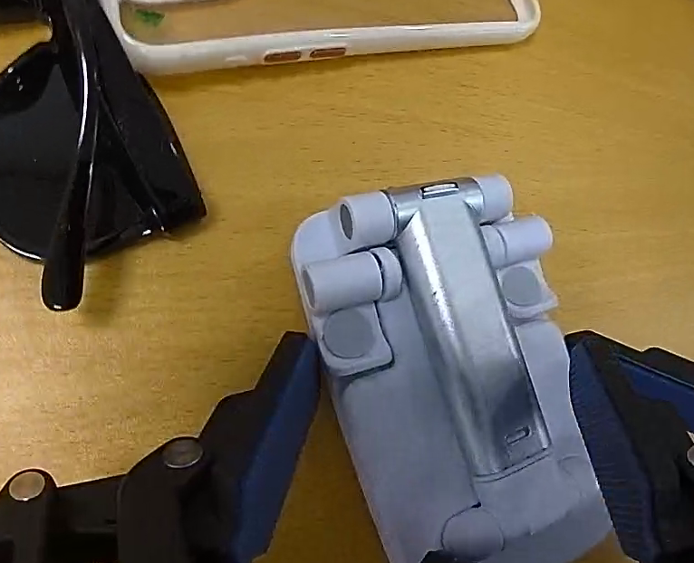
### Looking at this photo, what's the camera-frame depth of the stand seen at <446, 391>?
12.2 centimeters

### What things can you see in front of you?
Sunglasses, a clear phone case with a pale rim, a folded grey stand, and gripper fingers on a table.

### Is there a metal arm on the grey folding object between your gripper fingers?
Yes, a shiny metal arm runs along the grey folding object.

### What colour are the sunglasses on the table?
The sunglasses are black.

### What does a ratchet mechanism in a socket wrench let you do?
It lets you keep turning a fastener in one direction without taking the wrench off to reset it.

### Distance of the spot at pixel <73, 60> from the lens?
11.9 centimeters

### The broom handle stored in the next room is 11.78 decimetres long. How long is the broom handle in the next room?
The broom handle is 11.78 decimetres long.

